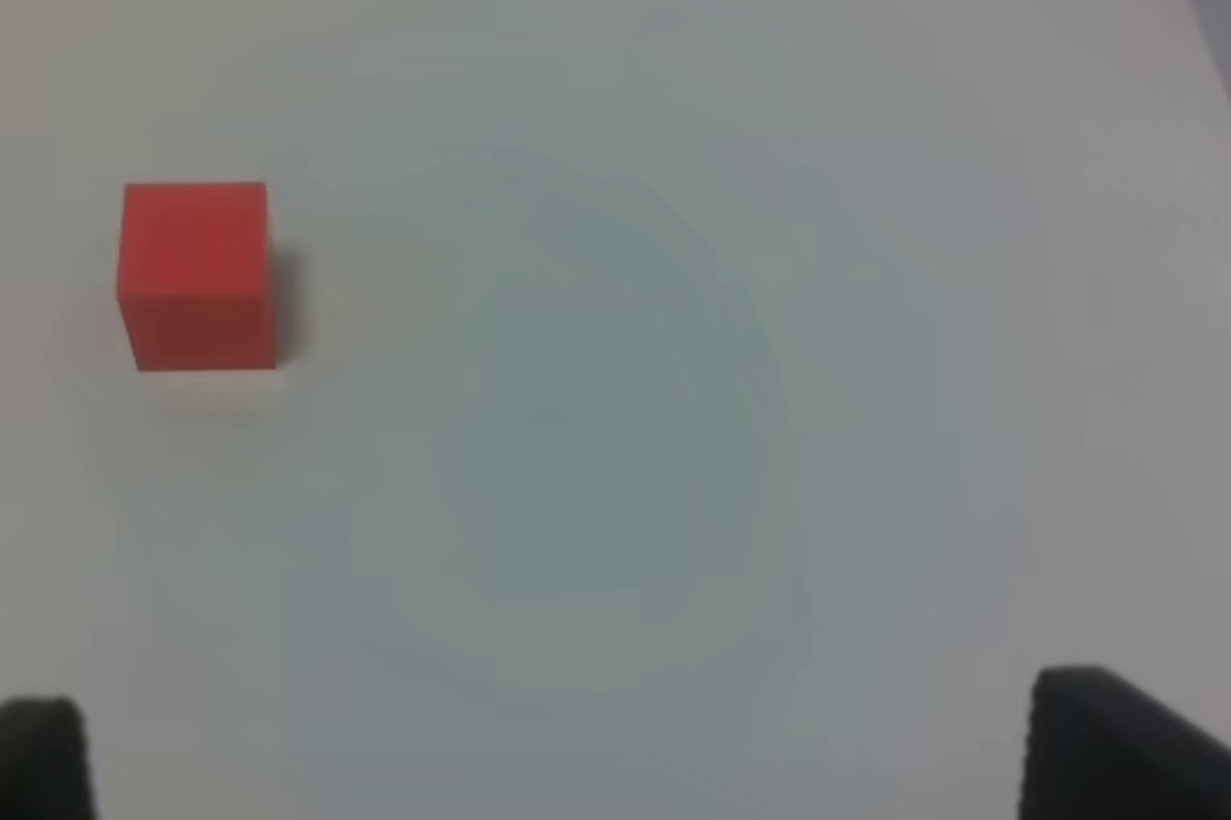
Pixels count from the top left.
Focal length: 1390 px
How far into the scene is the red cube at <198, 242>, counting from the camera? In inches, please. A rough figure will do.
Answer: 15 inches
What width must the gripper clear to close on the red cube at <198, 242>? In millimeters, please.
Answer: 42 millimeters
